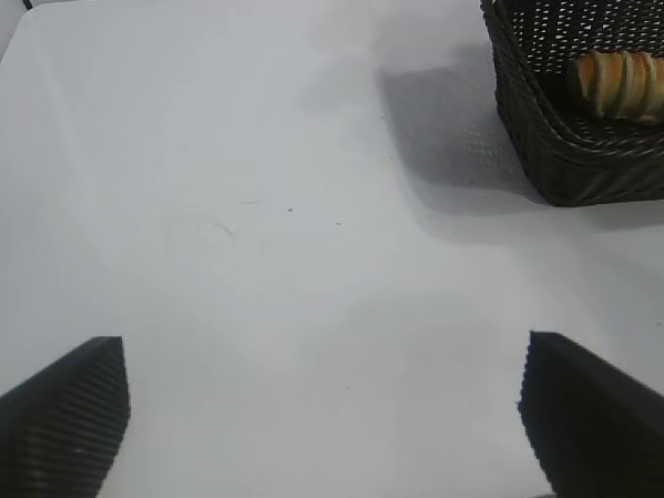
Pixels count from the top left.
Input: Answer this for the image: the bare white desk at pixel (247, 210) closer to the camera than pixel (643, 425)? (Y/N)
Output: N
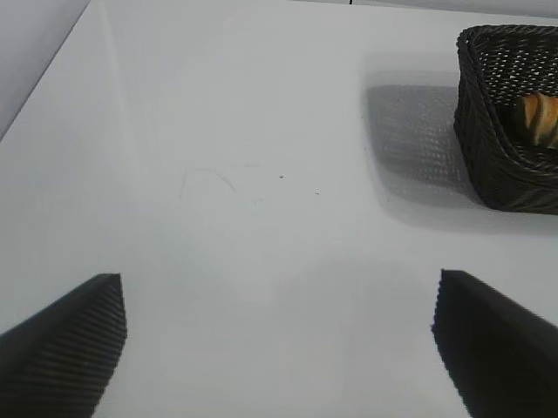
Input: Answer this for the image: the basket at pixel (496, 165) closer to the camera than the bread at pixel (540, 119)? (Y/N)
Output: Y
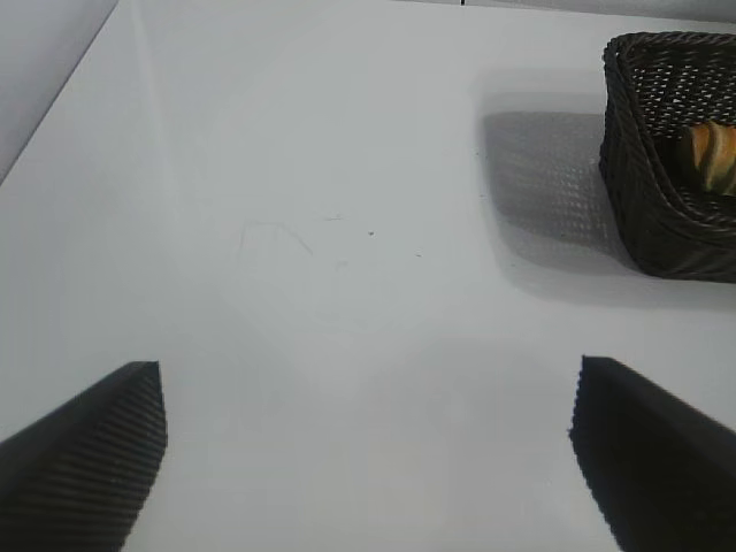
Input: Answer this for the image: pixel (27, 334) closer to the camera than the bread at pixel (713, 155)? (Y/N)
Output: Y
